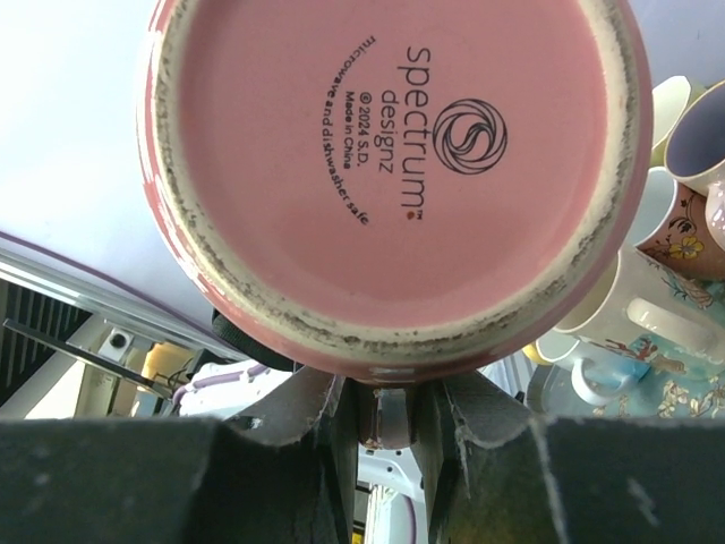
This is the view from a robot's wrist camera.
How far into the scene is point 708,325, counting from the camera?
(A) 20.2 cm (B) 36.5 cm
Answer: B
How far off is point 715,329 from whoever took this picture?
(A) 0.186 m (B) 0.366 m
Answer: B
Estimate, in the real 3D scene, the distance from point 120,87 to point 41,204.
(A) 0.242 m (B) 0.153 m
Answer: A
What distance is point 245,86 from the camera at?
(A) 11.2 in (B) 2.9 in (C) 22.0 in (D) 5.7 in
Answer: B
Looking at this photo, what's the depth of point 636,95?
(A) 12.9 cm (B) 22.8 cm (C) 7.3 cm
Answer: C
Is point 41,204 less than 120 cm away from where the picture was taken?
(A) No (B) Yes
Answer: B
